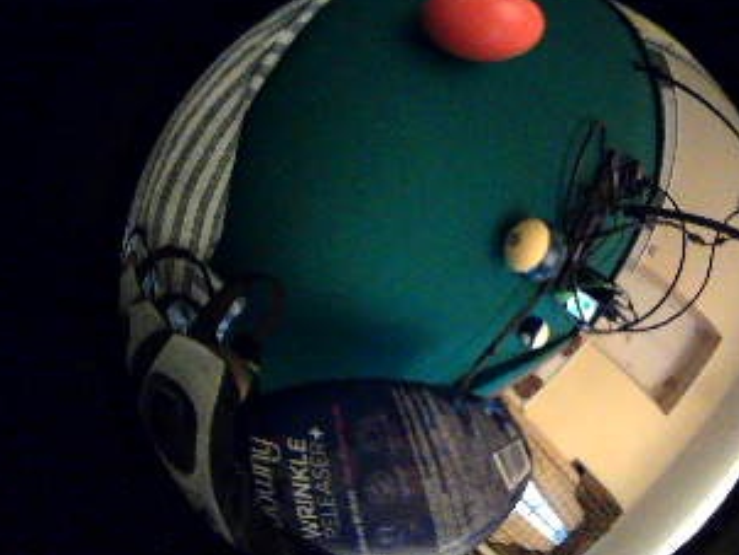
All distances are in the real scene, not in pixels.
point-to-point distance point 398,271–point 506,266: 4.8 inches
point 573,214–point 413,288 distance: 8.5 inches
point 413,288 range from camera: 5.8 inches
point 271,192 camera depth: 3.7 inches
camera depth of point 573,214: 4.9 inches
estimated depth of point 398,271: 5.4 inches
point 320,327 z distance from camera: 5.9 inches
